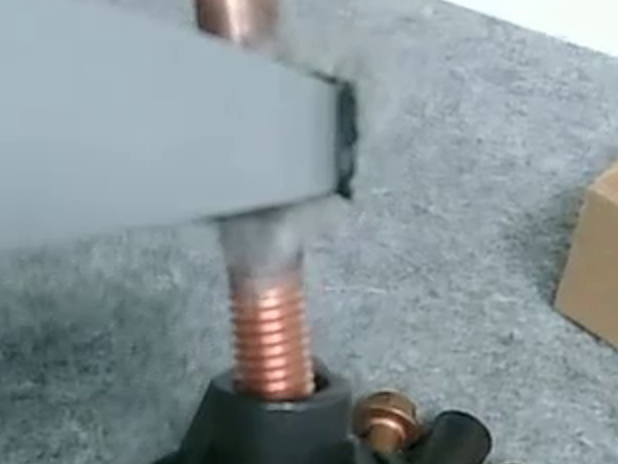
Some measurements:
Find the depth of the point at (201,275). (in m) 0.303 m
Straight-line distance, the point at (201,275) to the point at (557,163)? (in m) 0.161 m
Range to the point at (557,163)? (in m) 0.372 m
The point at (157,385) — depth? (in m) 0.263 m
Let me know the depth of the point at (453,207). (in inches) 13.5 in
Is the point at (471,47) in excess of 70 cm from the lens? no
